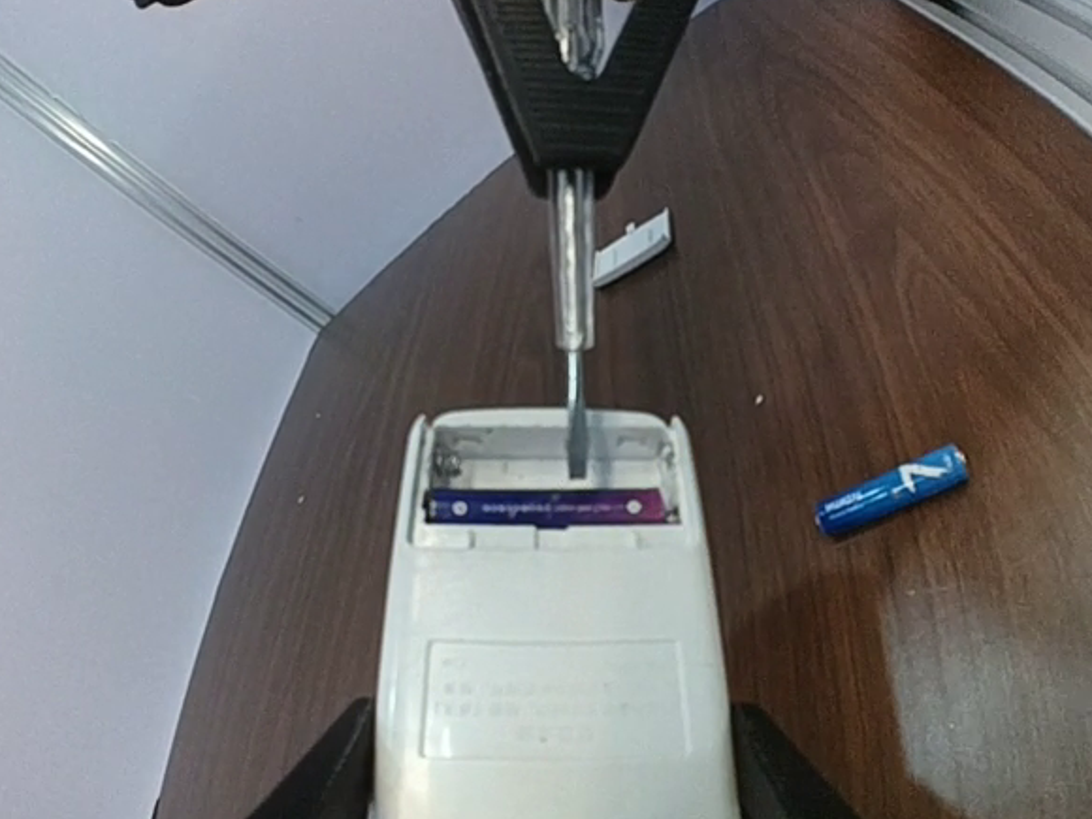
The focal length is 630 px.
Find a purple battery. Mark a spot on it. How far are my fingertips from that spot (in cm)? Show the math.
Where the fingertips would meet: pixel (556, 737), depth ≈ 9.3 cm
Purple battery: pixel (543, 503), depth ≈ 11.3 cm
Forward = object depth - fingertip depth = 11.3 - 9.3 = 2.0 cm
Right of the fingertips ≈ -0.2 cm
Down from the fingertips ≈ -3.6 cm
Straight-line distance = sqrt(forward^2 + right^2 + down^2) = sqrt(2.0^2 + (-0.2)^2 + (-3.6)^2) = 4.1 cm
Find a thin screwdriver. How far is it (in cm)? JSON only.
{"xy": [573, 296], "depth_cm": 10.6}
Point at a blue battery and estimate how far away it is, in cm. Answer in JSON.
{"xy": [895, 490], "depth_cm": 14.6}
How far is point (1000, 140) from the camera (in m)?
0.180
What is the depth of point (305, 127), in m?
0.633
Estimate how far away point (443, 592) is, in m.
0.096
